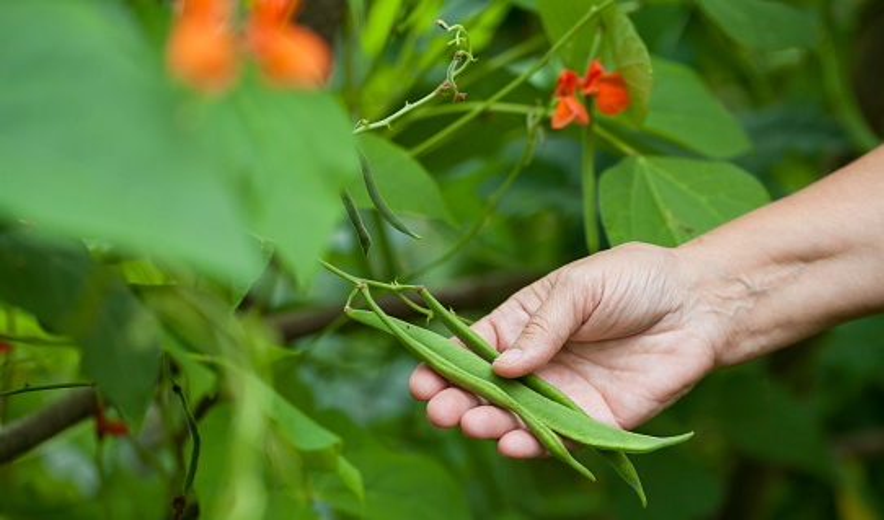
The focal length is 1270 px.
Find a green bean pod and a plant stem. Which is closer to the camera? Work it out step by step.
Green bean pod: pixel (532, 398), depth ≈ 67.9 cm
Plant stem: pixel (485, 211), depth ≈ 79.9 cm
Compare the depths: 67.9 < 79.9
Closer: green bean pod
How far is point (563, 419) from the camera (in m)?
0.661
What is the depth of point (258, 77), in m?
0.433
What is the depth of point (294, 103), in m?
0.433
